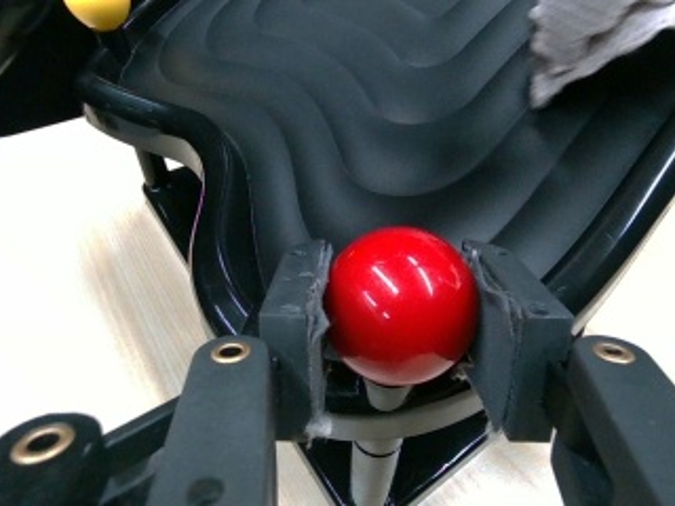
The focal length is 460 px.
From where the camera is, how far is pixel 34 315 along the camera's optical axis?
10.33 inches

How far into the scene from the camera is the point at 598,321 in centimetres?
25.7

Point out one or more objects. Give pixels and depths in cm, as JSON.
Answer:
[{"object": "red ball", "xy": [403, 306], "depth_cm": 7.8}]

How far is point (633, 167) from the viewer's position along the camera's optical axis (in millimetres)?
122

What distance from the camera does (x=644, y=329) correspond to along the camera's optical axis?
0.253m

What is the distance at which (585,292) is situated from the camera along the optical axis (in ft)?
0.319

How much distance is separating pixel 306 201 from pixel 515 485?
0.153 m

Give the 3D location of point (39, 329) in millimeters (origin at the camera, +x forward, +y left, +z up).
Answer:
(256, 163, -42)

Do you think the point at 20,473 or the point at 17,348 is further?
the point at 17,348

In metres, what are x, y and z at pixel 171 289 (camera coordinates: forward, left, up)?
(0.275, 0.098, -0.022)

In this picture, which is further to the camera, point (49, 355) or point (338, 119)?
point (49, 355)

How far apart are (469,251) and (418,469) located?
0.134 metres

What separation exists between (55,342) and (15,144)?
0.733ft

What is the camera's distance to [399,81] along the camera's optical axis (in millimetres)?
174

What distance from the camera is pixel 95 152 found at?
376mm

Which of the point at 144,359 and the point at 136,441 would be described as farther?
the point at 144,359

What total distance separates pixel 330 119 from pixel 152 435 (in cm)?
13.9

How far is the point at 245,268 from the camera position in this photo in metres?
0.142
